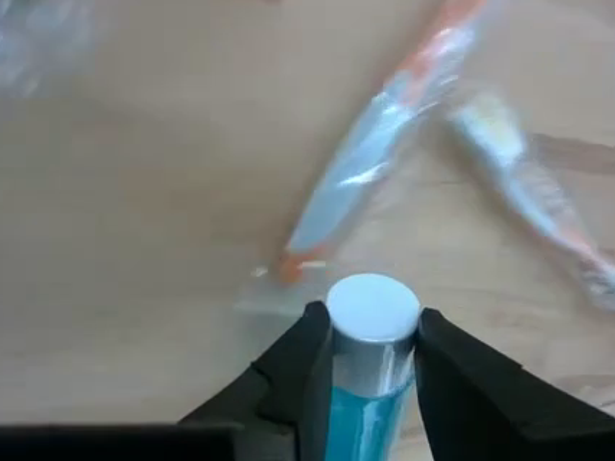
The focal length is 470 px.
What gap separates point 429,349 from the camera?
0.285 feet

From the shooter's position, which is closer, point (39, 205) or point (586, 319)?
point (39, 205)

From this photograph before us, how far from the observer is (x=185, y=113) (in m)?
0.120

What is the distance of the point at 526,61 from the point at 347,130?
0.072 m

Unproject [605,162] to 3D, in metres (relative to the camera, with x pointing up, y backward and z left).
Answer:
(0.029, -0.189, -0.124)

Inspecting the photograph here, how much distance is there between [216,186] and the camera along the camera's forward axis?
127 mm

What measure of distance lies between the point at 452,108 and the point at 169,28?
88mm

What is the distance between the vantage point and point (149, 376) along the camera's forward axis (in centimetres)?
13.3

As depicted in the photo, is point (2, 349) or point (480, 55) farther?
point (480, 55)

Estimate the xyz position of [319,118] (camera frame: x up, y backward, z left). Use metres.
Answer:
(0.032, -0.134, -0.003)

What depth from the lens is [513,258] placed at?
0.180 metres

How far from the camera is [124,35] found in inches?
4.37

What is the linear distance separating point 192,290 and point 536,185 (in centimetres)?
13.0

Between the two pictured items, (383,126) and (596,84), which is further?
(596,84)

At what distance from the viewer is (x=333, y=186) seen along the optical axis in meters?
0.139

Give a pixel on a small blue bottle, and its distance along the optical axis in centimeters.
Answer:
[362,379], 10.5 centimeters

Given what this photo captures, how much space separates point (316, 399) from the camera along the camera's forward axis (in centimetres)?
7.5
